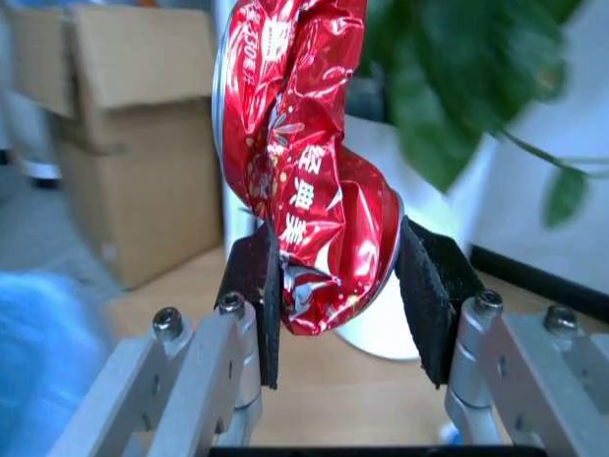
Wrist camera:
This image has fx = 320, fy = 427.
Out of pixel column 373, row 35 and pixel column 548, row 128, which one is the farther away?

pixel column 548, row 128

Out of pixel column 182, row 138 and pixel column 310, row 375, which one is the farther away?

pixel column 182, row 138

Out of pixel column 220, row 232 and pixel column 578, row 78, which one is the farther away?

pixel column 220, row 232

Tell me the distance from the viewpoint to pixel column 102, row 212. In m, please. Round it. Leave out the unit.

0.84

What is the distance between pixel column 578, row 78 and pixel column 373, row 35, measured point to point in m? Round it. Leave out the unit.

0.73

Checking: how far is pixel column 310, row 375 from pixel column 548, row 128 in m? Round it. Leave out the unit.

0.82

Any idea how far pixel column 220, row 232 is from pixel column 182, row 138 in m? Round it. Leave out the unit.

0.28

